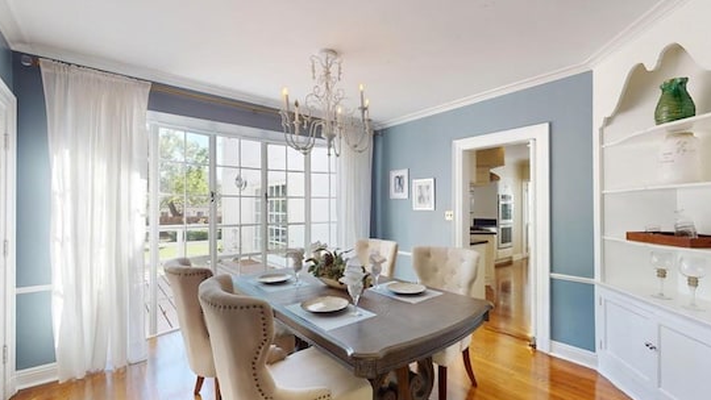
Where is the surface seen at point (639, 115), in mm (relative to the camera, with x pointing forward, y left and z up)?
(2285, -2142, 637)

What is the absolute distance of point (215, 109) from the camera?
3486 millimetres

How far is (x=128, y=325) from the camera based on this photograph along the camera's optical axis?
2.81 metres

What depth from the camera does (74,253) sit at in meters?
2.63

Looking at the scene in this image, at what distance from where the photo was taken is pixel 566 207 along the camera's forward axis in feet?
8.81

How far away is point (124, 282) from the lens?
2.78 m

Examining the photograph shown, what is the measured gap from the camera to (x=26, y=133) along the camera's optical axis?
260cm

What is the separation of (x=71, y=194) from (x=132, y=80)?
3.36 feet

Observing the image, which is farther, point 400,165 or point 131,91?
point 400,165

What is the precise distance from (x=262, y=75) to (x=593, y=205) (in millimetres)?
3039

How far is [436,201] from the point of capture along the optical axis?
12.8 feet

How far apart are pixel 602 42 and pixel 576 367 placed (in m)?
2.50

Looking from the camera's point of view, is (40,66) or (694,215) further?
(40,66)

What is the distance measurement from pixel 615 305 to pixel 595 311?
0.73 ft

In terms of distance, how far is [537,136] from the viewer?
286cm

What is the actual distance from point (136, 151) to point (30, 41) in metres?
0.93

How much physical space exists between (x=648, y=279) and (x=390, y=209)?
9.47 ft

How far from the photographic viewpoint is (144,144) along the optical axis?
2.92 meters

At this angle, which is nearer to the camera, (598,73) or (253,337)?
(253,337)

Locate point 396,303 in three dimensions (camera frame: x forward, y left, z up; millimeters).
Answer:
(1917, -259, -622)

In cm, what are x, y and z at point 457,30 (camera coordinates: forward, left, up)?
(212, -69, 112)

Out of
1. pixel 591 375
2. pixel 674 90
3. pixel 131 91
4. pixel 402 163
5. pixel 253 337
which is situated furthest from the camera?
pixel 402 163

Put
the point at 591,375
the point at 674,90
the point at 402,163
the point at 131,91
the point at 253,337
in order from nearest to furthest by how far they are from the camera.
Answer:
the point at 253,337
the point at 674,90
the point at 591,375
the point at 131,91
the point at 402,163
